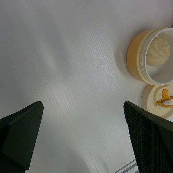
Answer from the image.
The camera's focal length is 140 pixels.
In the approach direction, what's the distance between the fingertips and the cream-yellow tub near 156,56? Answer in a sentence. -> The remaining forward travel before the fingers are even with the cream-yellow tub near 156,56 is 14.5cm.
Going 19cm along the direction the fingers point: short of the orange handle near 162,98 still? -> no
What's the sideways correction so the jaws line up with the orange handle near 162,98? Answer in a sentence. -> The side offset from the fingertips to the orange handle near 162,98 works out to 19.8cm right.
Is the cream-yellow tub near 156,56 on the left or right of the gripper as seen in the photo? Answer in a sentence. -> Relative to my fingers, the cream-yellow tub near 156,56 is on my right.
